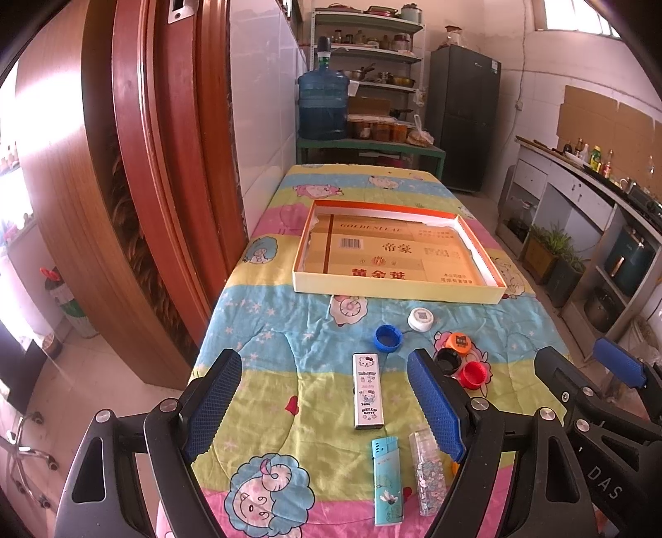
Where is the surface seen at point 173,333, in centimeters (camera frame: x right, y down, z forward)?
(-34.6, 11.3, 49.8)

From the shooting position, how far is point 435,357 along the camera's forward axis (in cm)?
24.7

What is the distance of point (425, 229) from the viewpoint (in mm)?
467

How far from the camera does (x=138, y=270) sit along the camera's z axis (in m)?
0.374

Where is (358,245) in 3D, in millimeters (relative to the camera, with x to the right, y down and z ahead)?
(52, -62, 406)

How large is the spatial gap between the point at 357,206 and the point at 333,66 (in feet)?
7.665

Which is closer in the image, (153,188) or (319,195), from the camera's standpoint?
(153,188)

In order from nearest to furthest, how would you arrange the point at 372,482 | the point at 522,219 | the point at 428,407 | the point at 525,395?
the point at 428,407 → the point at 372,482 → the point at 525,395 → the point at 522,219

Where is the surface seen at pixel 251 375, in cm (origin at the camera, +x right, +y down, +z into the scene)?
(-7.5, 9.2, 23.7)

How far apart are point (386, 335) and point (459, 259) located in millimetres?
222

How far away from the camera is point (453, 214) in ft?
1.527

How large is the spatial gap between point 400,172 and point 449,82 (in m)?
1.740

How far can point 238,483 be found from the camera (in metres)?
0.155

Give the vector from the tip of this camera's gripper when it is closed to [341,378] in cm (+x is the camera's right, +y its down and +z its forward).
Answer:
(1.5, 5.9, 10.9)

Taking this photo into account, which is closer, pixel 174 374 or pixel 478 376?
pixel 478 376

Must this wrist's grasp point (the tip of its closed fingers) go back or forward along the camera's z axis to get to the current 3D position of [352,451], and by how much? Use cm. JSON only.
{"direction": "forward", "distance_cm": 5.4}

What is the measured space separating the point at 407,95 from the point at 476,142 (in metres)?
0.814

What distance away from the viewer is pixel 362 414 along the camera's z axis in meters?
0.203

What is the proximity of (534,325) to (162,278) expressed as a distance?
60.8cm

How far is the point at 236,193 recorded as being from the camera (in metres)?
0.360

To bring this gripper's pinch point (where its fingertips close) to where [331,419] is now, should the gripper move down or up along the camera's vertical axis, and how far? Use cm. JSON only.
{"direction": "down", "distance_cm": 8.7}

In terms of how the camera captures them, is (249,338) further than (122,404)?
No

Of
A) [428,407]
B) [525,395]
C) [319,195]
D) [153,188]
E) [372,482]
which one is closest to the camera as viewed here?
[428,407]

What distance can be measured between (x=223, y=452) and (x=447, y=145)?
8.308ft

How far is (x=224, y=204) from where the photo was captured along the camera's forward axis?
0.325 m

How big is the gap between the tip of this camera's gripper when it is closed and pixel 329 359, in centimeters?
13.3

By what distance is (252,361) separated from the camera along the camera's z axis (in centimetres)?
25.0
